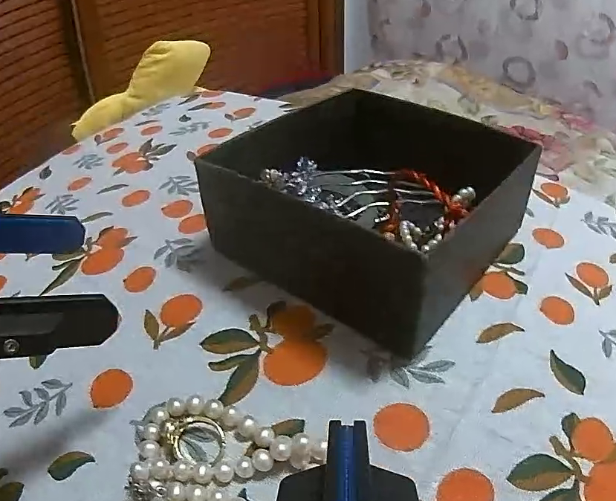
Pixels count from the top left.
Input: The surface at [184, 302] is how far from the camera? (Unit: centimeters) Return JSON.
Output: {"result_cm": 22.1}
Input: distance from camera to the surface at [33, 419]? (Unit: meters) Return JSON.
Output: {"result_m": 0.169}
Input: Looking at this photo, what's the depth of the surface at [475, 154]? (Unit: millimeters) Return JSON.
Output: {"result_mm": 244}
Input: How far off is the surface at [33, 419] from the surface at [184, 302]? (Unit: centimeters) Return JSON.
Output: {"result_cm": 9.4}
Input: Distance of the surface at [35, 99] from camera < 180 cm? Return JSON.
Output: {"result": true}
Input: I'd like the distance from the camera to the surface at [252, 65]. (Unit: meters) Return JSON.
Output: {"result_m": 1.146}
